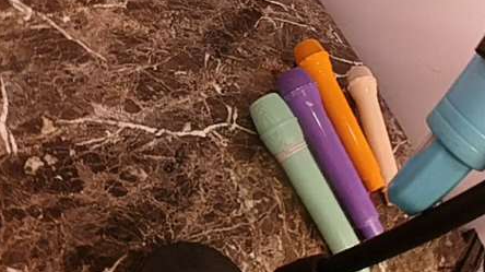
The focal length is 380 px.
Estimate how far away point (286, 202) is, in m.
0.39
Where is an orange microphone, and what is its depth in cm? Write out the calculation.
Location: (312, 59)
Endpoints: (303, 41), (383, 187)
Apparent size = √((383 - 303)² + (187 - 41)²) = 166 px
Actual size ≈ 23.2 cm
Distance = focal length · actual size / apparent size = 380 · 23.2 / 166 = 53.1 cm
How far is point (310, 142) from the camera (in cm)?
46.0
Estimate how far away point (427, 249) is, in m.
0.53
